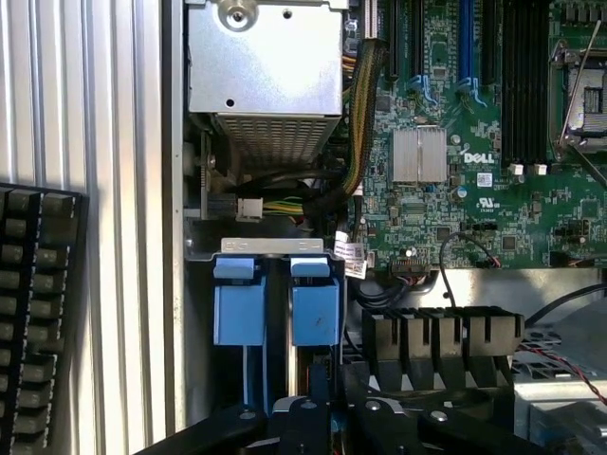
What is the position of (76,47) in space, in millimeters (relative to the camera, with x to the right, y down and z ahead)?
(-185, -151, 302)

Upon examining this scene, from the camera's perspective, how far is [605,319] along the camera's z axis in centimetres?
24.4

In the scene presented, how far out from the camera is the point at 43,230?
0.898 ft

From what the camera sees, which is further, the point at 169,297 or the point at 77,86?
the point at 77,86

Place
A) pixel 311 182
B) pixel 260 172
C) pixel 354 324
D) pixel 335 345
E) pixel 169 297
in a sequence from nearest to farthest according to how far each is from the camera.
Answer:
pixel 169 297 < pixel 335 345 < pixel 311 182 < pixel 260 172 < pixel 354 324

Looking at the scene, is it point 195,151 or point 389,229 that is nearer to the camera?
point 195,151

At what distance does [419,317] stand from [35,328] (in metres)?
0.27

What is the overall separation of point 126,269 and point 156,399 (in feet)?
0.38

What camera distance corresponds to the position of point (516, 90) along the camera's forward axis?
30.4 centimetres

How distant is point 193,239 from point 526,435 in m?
0.23

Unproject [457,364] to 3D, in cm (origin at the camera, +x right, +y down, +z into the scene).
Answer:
(9.6, 8.3, 23.1)

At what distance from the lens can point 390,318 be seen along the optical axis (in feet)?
0.76

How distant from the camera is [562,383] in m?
0.23

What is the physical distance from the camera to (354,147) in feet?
0.73

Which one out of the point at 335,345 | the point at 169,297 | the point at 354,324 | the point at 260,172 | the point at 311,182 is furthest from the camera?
the point at 354,324

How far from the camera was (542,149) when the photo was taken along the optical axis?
304 mm

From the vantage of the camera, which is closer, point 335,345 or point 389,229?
point 335,345

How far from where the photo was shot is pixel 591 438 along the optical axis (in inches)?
7.22

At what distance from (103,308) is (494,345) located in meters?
0.30

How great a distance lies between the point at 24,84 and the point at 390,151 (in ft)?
0.98

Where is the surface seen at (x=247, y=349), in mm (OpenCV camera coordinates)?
(-28, 58, 184)

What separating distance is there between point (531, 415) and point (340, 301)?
0.16 m

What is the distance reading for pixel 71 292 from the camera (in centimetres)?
28.8
